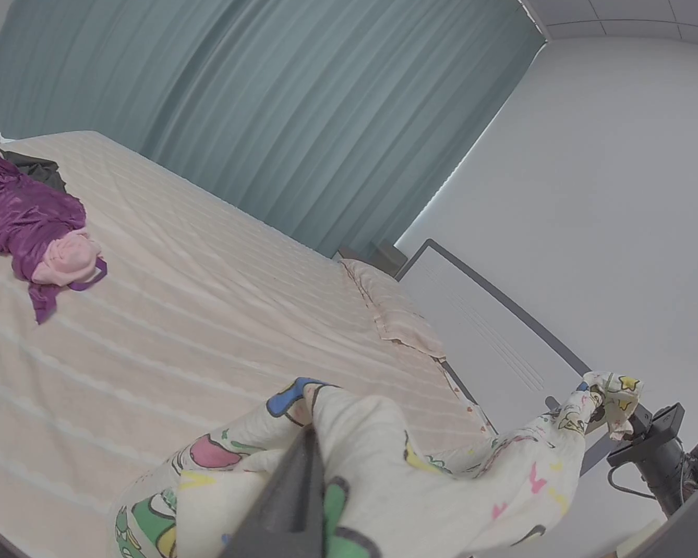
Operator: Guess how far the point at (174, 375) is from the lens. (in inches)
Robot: ~14.2 inches.
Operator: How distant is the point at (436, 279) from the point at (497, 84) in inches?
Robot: ~61.6 inches.
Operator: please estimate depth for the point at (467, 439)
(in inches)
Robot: ~31.3 inches.
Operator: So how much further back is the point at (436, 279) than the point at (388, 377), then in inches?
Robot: ~29.0 inches.
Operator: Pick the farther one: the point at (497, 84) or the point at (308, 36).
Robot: The point at (497, 84).
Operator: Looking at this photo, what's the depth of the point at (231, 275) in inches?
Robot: ~28.3 inches.
